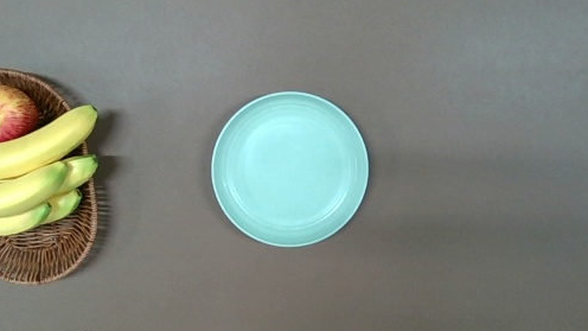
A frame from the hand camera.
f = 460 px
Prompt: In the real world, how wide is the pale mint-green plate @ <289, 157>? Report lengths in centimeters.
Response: About 19.9 centimeters.

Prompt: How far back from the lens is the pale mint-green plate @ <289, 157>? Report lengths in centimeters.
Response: The camera is 60.1 centimeters from the pale mint-green plate @ <289, 157>.

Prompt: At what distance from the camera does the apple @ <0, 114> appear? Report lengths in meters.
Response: Roughly 0.528 meters.

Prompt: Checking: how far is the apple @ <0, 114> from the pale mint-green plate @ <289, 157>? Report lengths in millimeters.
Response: My estimate is 349 millimeters.

